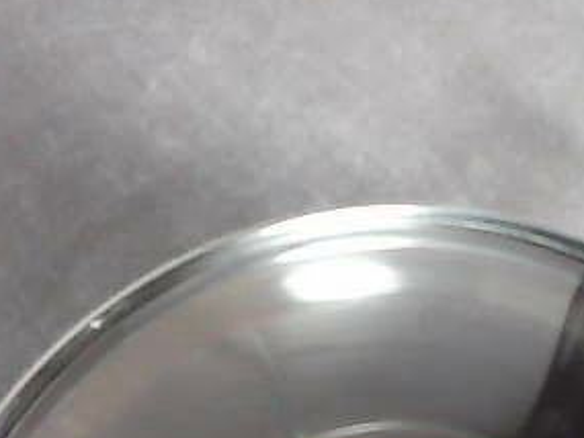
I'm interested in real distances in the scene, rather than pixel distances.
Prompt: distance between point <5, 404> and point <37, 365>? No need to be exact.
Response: ~8 mm

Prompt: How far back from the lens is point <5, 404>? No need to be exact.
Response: ~163 mm

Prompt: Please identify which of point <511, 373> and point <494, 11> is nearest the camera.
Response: point <511, 373>

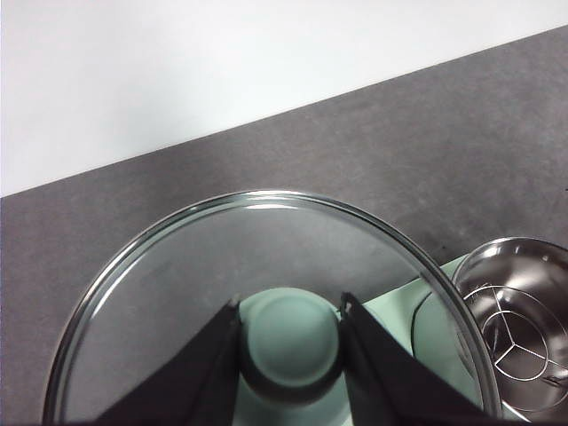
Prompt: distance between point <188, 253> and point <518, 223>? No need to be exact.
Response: ~496 mm

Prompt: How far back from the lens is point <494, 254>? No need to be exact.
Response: ~357 mm

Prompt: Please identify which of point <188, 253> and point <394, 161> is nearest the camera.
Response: point <188, 253>

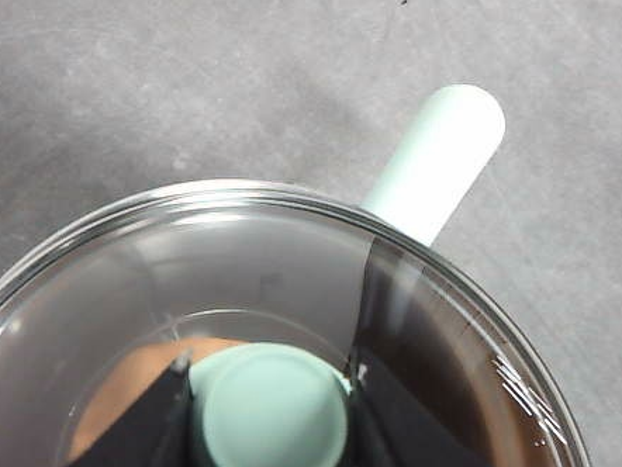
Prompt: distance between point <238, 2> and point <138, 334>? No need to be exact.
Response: ~278 mm

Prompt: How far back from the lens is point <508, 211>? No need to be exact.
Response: ~368 mm

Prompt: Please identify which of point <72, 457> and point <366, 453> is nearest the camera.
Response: point <366, 453>

